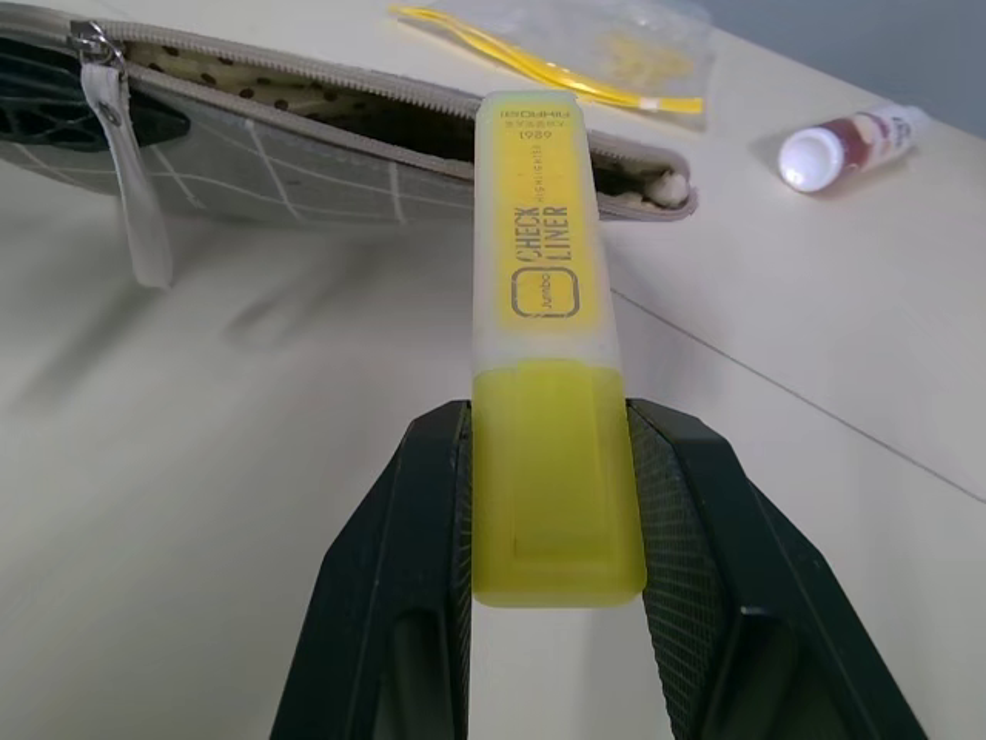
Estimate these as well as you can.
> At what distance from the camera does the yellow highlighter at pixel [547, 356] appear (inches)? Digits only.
4.0
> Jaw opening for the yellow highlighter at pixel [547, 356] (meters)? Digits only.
0.024
